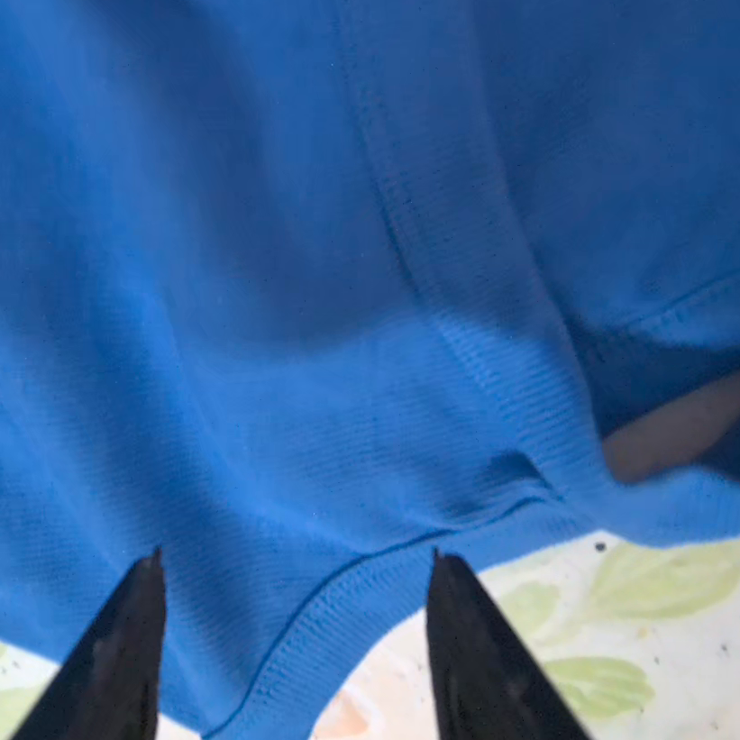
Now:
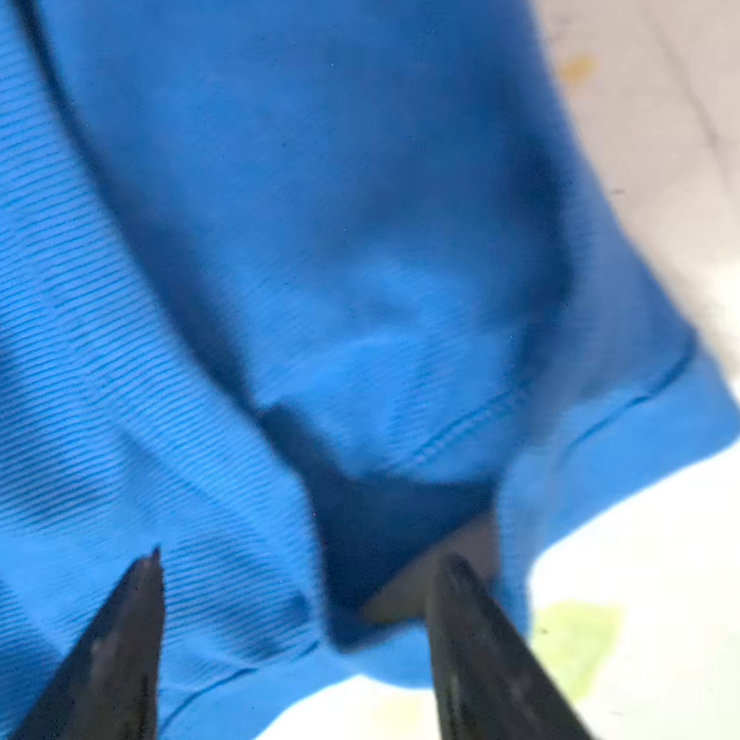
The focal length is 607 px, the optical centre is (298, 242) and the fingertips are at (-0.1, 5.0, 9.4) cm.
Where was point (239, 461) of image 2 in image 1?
[495, 289]
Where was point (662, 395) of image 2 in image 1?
out of view
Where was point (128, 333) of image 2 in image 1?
[430, 117]
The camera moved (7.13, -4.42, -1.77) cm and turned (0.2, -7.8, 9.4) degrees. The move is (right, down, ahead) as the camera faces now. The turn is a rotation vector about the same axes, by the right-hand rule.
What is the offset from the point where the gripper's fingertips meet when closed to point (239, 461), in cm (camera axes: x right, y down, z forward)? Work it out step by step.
Same point in image 1: (495, 289)
Lens distortion: small
Without the rotation = (495, 289) rotated by (-0.2, 7.8, -9.4) degrees = (597, 252)
Shift in x = 597 - 239 = 358 px
Pixels from centre = 597 - 298 = 299 px
Depth = (focal length * move right - pixels from centre * move ahead) / shift = (607 * 7.13 - 299 * (-1.77)) / 358 = (4327.91 - (-529.23)) / 358 = 4857.14 / 358 = 13.6 cm
Right of the camera: about -1.3 cm
Down from the camera: about 4.6 cm
Offset = (right, down, depth) - fingertips = (-1.3, 4.6, 13.6) - (-0.1, 5.0, 9.4) = (-1.2, -0.4, 4.2) cm
Between the fingers? no
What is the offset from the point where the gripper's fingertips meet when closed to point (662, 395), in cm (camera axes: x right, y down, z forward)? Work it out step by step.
Same point in image 1: out of view, so can't triangulate
Depth: about 12.0 cm
Right of the camera: about 7.2 cm
Down from the camera: about 2.8 cm
Offset = (right, down, depth) - fingertips = (7.2, 2.8, 12.0) - (-0.1, 5.0, 9.4) = (7.3, -2.2, 2.6) cm
Between the fingers? no
